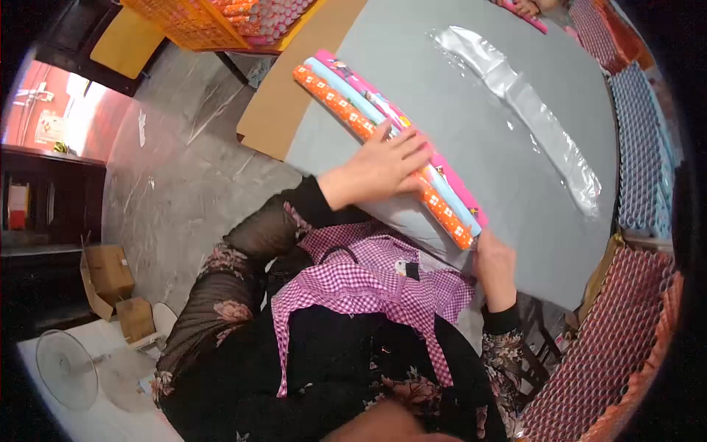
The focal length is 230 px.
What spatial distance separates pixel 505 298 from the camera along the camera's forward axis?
280mm

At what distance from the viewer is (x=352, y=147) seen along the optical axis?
15.16 inches

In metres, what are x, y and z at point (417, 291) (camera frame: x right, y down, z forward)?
(0.105, 0.102, 0.299)

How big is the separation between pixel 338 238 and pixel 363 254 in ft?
0.24

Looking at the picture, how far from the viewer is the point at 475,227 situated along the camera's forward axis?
33.6cm

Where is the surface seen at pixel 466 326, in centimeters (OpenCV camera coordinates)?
(50.7, 44.2, 76.0)

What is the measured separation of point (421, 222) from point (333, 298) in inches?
8.53

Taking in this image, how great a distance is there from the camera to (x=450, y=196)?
1.117 feet

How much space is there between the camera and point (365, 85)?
36.8cm

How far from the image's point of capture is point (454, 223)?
0.33m

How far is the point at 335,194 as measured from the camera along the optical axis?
0.30 meters

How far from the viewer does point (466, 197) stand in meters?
0.35

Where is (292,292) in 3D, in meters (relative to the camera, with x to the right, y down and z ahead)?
(-0.058, 0.084, 0.248)

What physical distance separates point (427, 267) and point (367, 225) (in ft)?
0.52

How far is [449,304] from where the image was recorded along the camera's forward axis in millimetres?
410
